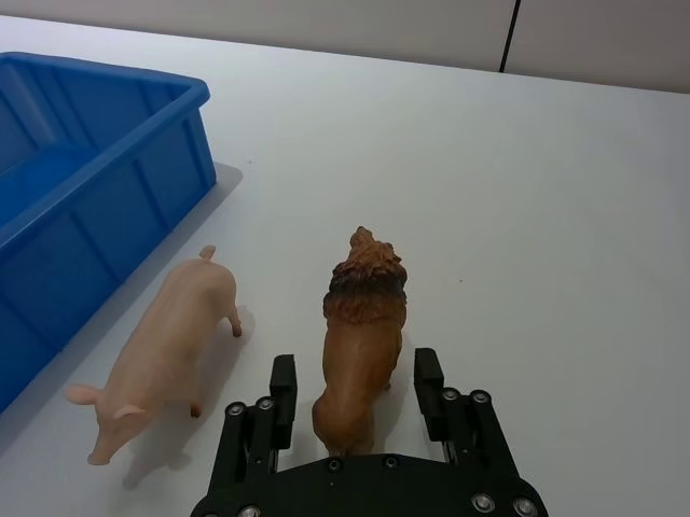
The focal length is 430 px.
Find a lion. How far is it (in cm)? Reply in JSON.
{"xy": [366, 335], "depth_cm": 16.0}
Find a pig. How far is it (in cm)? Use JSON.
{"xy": [174, 339], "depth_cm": 16.9}
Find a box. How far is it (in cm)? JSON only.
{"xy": [98, 226], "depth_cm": 21.5}
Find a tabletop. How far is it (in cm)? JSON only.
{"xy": [539, 194], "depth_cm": 28.9}
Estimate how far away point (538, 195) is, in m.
0.288
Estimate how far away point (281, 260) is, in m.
0.256
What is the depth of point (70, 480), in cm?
17.5
